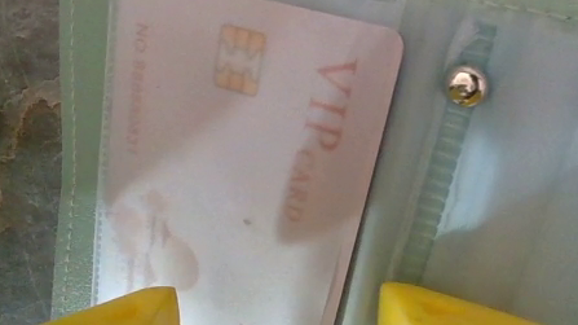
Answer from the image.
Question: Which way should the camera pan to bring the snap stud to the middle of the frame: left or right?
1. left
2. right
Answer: 2

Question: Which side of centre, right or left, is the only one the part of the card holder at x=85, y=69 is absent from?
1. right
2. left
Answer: 1

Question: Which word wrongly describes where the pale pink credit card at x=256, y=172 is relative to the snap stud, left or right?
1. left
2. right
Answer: 2

